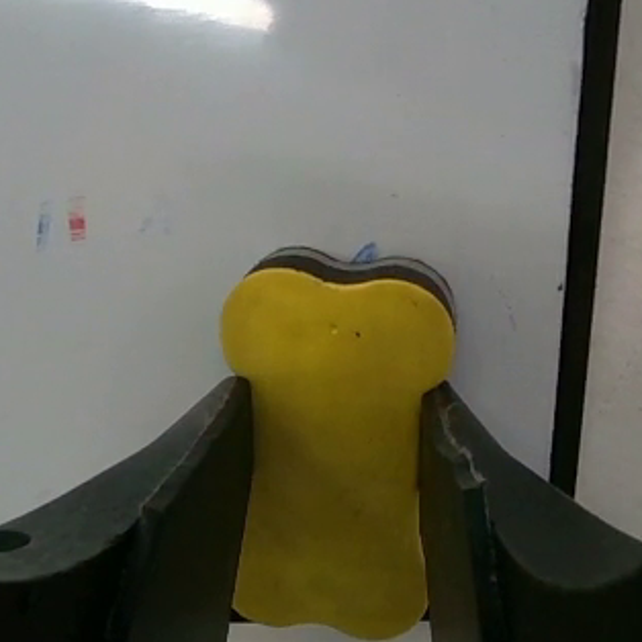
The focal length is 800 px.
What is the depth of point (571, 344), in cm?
17.9
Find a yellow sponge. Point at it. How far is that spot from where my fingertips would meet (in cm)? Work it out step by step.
Where the fingertips would meet: at (336, 400), depth ≈ 14.9 cm
Yellow sponge: at (340, 344), depth ≈ 13.6 cm
Forward = object depth − fingertip depth = 13.6 − 14.9 = -1.3 cm
Right of the fingertips ≈ 0.1 cm
Down from the fingertips ≈ -1.1 cm
Total distance = √(forward² + right² + down²) = √((-1.3)² + 0.1² + (-1.1)²) = 1.7 cm
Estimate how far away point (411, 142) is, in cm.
19.5
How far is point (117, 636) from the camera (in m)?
0.070
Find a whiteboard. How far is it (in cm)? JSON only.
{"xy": [13, 154], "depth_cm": 23.8}
